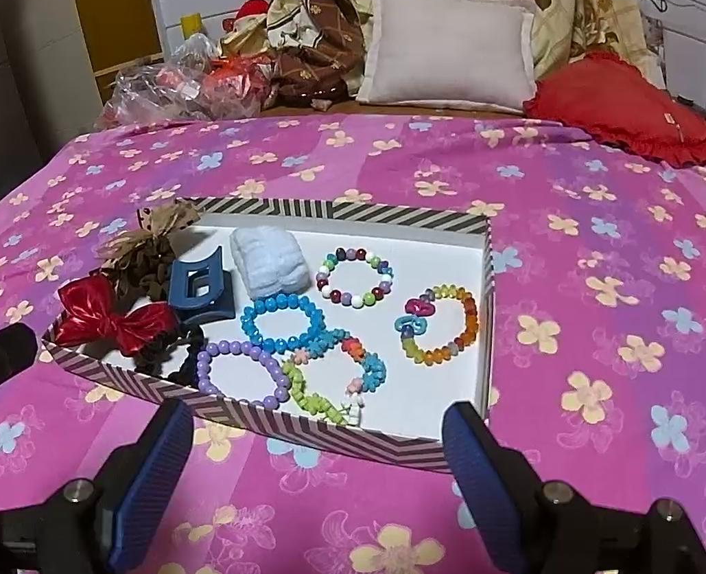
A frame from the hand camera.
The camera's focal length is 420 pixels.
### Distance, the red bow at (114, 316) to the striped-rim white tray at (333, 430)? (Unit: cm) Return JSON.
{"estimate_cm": 20.8}

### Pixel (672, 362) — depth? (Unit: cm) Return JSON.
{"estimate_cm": 25.8}

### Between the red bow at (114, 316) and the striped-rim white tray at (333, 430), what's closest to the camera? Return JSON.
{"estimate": "striped-rim white tray"}

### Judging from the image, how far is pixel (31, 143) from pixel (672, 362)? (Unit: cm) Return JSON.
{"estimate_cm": 176.2}

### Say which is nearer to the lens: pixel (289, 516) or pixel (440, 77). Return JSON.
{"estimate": "pixel (289, 516)"}

